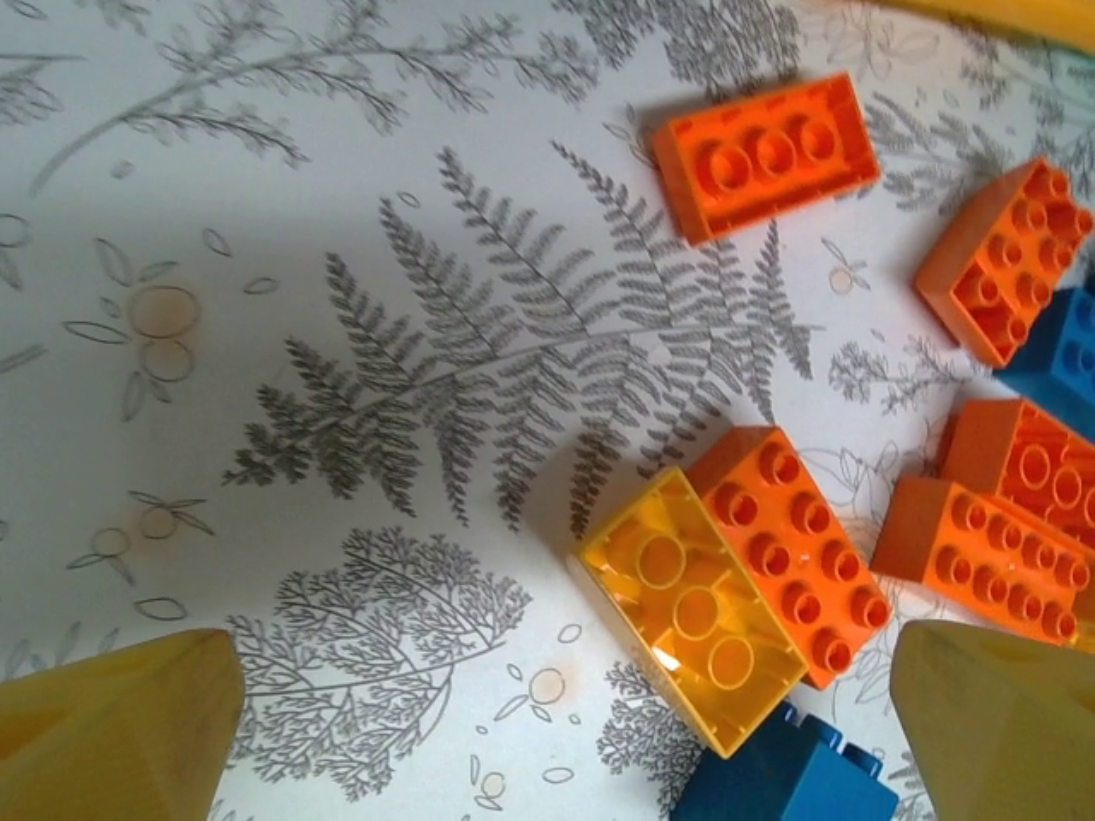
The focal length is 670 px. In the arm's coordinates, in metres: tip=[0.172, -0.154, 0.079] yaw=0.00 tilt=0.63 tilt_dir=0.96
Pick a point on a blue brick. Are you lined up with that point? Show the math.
Blue brick: at (789, 773)
Where the gripper would land, going straight down: (453, 574)
Gap right in the image ≈ 0.074 m
Gap up in the image ≈ -0.050 m
Image right, in the arm's axes = (cos(yaw), sin(yaw)) = (cos(0.00), sin(0.00)) = (1.000, 0.000)
Image up, in the arm's axes = (-sin(yaw), cos(yaw)) = (0.000, 1.000)
Move = gap right * image right + gap up * image up = 0.074 * (1.000, 0.000) + (-0.050) * (0.000, 1.000) = (0.074, -0.050) m
New position = tip + move = (0.172, -0.154) + (0.074, -0.050) = (0.246, -0.204) m
Distance to move = sqrt(0.074^2 + (-0.050)^2) = 0.089 m
Lined up (within 0.02 m)? 0.089 >= 0.02, so no
